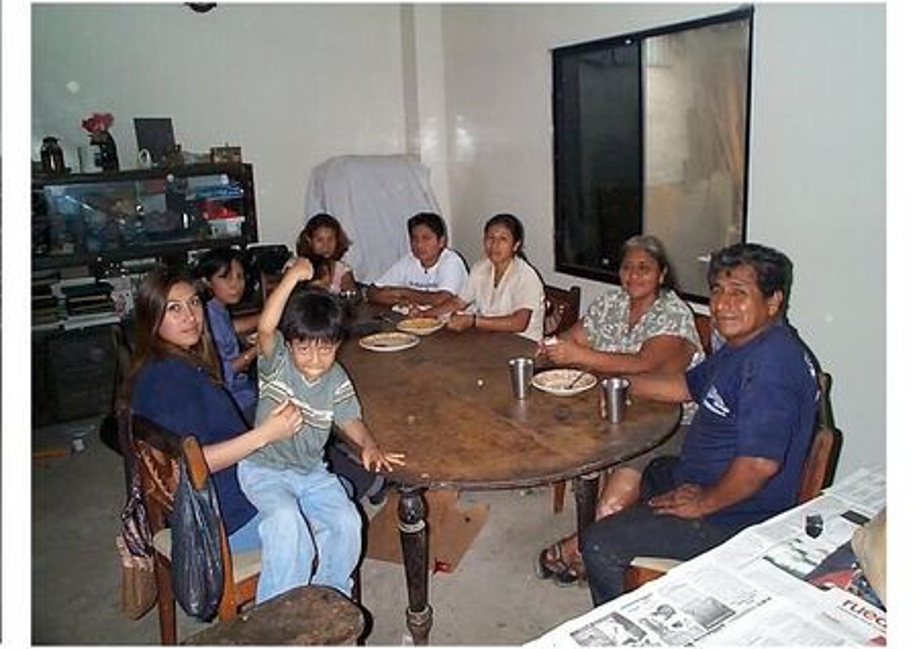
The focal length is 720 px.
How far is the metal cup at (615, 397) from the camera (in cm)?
195.1
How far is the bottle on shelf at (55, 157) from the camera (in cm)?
410.9
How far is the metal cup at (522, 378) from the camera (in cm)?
214.5
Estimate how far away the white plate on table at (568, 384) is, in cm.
221.9
